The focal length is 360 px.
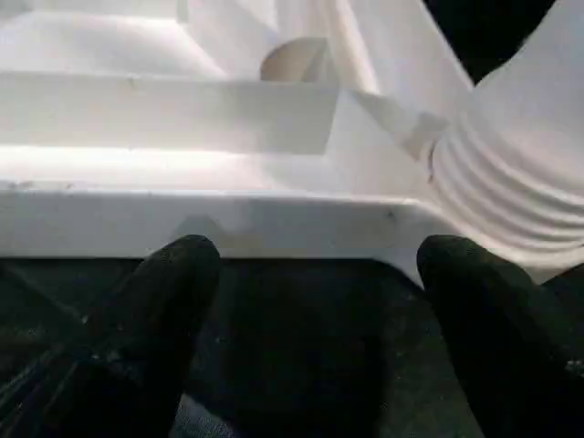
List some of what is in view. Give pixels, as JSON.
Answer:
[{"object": "ribbed collar", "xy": [498, 196]}]

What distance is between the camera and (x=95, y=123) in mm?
169
